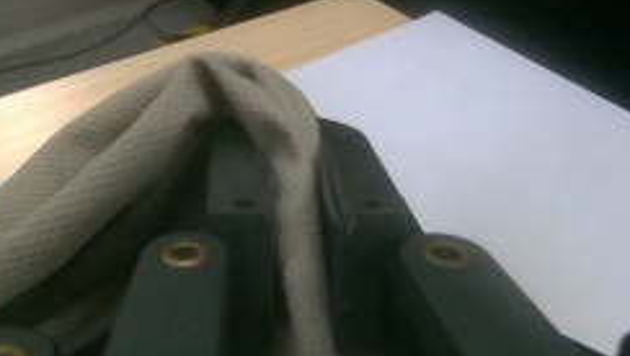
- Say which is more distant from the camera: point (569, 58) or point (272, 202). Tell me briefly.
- Point (569, 58) is further away.
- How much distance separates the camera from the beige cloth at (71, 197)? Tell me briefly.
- Approximately 8.0 cm.
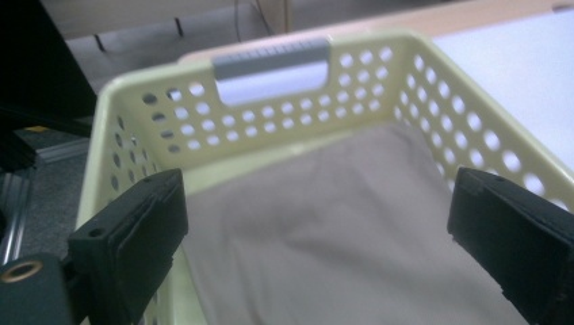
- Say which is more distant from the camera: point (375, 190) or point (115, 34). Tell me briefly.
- Point (115, 34) is further away.
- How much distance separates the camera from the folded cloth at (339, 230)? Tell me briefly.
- Approximately 17.8 cm.
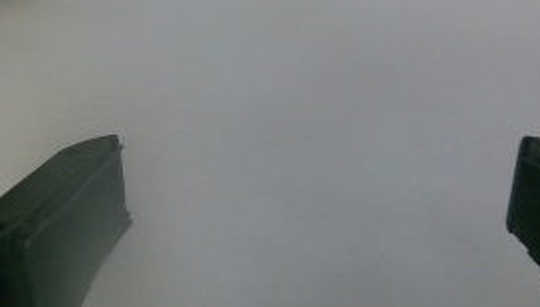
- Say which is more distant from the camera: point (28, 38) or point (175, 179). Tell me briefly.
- Point (28, 38) is further away.
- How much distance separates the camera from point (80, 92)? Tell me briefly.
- Approximately 25.9 cm.
